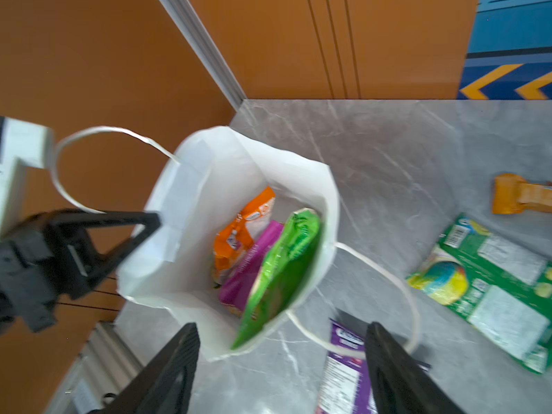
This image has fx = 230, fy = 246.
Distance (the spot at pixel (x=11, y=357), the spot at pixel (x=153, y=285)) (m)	0.515
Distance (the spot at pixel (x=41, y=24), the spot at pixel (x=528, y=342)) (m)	0.864
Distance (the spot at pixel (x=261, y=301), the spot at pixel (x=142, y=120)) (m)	0.555
